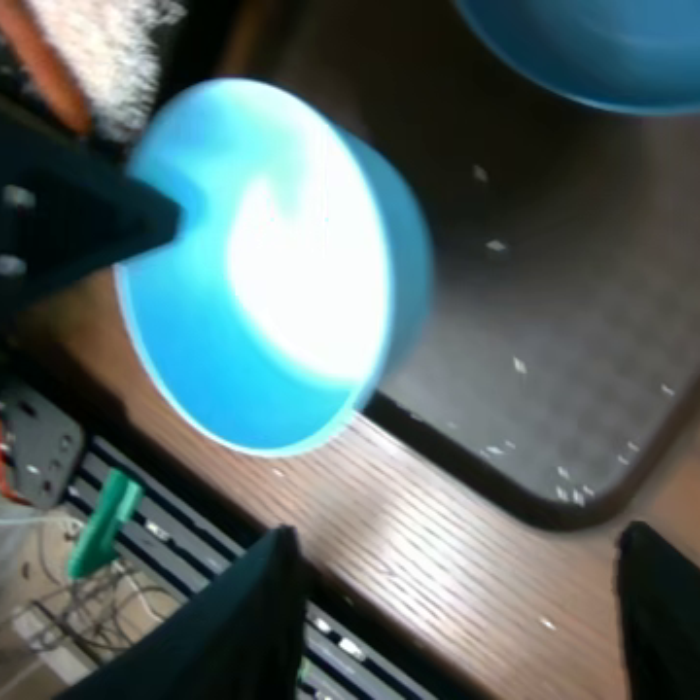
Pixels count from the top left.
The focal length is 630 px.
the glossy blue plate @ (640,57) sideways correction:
Right by 9 centimetres
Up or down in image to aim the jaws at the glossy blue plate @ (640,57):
Up
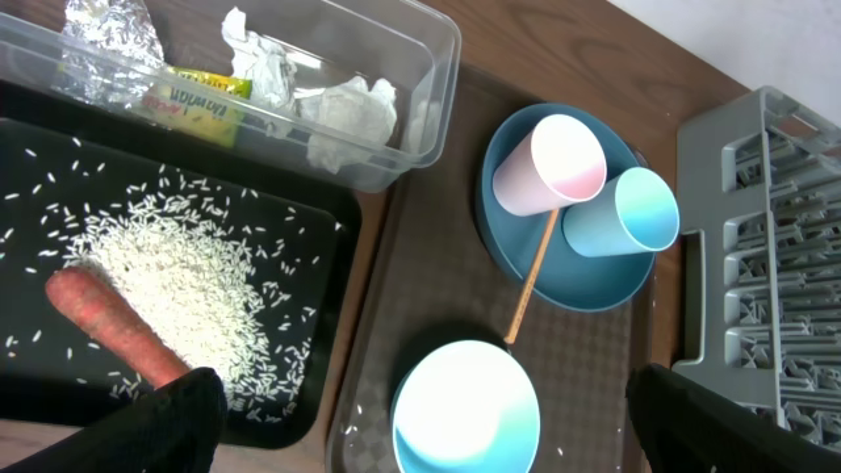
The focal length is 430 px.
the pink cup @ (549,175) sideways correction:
Right by 11 centimetres
